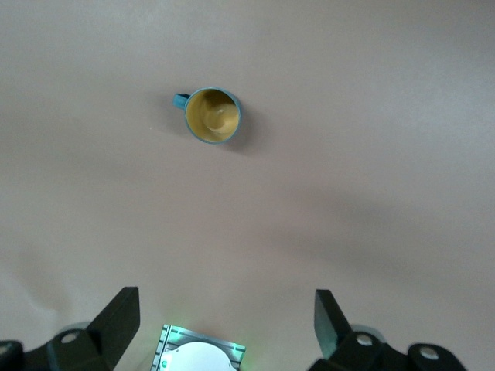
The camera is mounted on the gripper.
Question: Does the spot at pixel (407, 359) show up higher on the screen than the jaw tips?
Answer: No.

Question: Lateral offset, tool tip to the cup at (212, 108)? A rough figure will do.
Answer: Around 5 cm left.

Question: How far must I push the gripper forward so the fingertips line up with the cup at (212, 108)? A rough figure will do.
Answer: Something like 38 cm.

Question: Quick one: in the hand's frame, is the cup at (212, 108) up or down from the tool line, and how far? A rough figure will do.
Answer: Shift 15 cm up.

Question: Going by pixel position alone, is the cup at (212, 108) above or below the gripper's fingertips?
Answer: The cup at (212, 108) appears above the gripper's fingertips in the frame.

